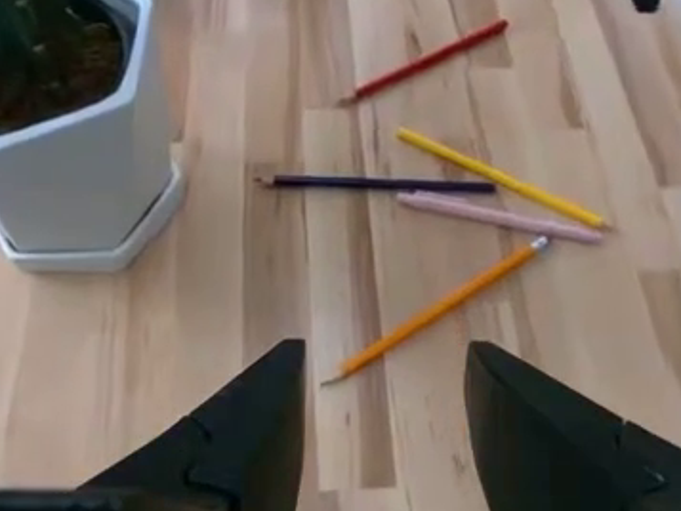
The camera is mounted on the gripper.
**Check whether the end effector's approach axis comes within 20 mm of the yellow pencil at (405, 134).**
no

**Would the tool's pointing direction hit within 34 mm of the dark pencil at (283, 182)?**
no

**Relative to my gripper, is the pink stick on the left or the right? Reply in plain English.**
Going by the photo, right.

**If the gripper moves 900 mm in the direction it points, is it still short of the yellow pencil at (405, 134), or not?**
no

